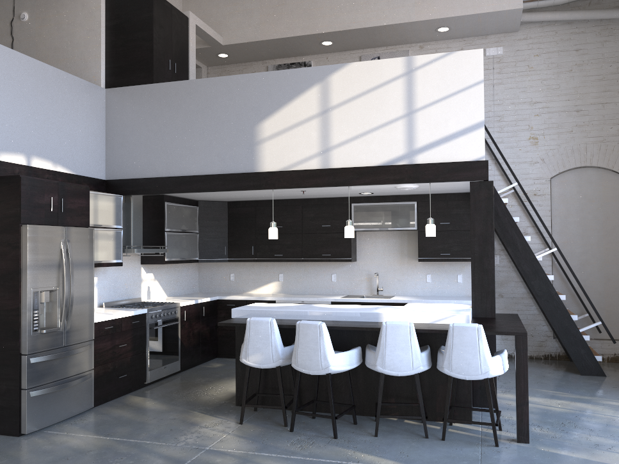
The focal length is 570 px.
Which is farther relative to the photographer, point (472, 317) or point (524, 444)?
point (472, 317)

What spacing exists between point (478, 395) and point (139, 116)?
483 cm

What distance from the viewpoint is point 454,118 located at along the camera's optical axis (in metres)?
5.63

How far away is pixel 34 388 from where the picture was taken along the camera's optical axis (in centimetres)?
480

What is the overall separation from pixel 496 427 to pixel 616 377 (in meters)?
2.75

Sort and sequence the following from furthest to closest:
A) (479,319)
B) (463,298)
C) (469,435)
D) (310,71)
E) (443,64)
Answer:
(463,298) → (310,71) → (443,64) → (479,319) → (469,435)

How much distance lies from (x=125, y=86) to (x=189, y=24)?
1.38m

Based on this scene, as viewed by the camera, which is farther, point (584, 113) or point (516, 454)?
point (584, 113)

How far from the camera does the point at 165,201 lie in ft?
24.4

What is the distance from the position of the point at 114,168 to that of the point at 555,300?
5.57 m

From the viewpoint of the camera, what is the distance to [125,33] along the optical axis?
6.84 m

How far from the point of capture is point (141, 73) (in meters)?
6.75

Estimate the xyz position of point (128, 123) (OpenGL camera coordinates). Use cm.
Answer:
(-214, 128, -673)

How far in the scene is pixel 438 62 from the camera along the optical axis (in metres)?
5.69

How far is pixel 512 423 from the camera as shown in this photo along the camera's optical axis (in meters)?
4.96

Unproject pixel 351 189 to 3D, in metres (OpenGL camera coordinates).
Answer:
(0.52, 0.53, -6.98)

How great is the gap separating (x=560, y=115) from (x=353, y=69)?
11.7 ft

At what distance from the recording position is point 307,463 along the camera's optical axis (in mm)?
4075

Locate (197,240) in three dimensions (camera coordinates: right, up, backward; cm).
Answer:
(-163, -13, -825)

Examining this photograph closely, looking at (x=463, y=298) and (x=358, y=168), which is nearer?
(x=358, y=168)

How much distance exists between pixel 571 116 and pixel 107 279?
21.3 ft

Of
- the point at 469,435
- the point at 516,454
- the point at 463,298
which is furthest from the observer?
the point at 463,298

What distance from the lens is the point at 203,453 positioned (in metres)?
4.29
